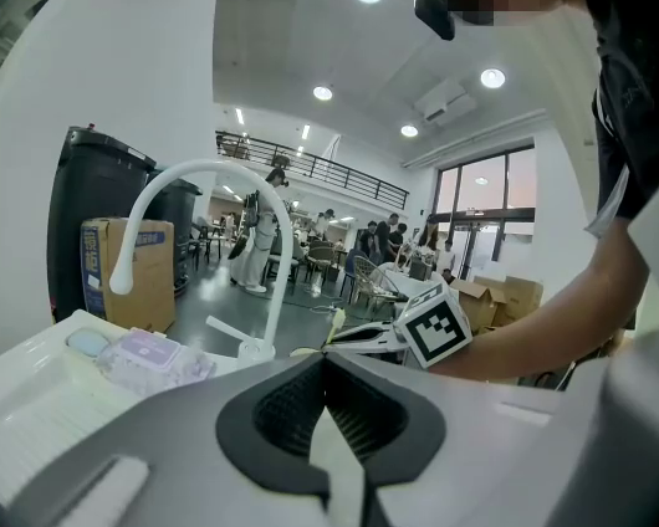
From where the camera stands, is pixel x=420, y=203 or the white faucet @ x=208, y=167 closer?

The white faucet @ x=208, y=167

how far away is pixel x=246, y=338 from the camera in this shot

0.24 meters

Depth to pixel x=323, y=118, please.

5.43 meters

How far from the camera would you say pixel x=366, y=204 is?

6.50 meters

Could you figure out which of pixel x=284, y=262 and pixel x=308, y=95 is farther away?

Pixel x=308, y=95

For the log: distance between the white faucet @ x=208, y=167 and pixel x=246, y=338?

0.23 meters

